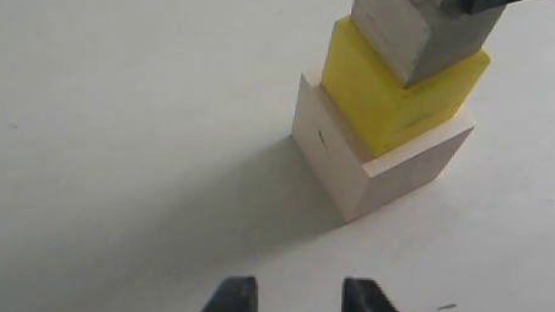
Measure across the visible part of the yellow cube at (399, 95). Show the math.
Physical size ≈ 8.1 cm
Edges: (322, 76), (457, 110)
Size in pixels = √((457 - 322)² + (110 - 76)²) = 139 px
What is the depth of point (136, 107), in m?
0.45
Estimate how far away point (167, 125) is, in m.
0.44
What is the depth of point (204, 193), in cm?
41.9
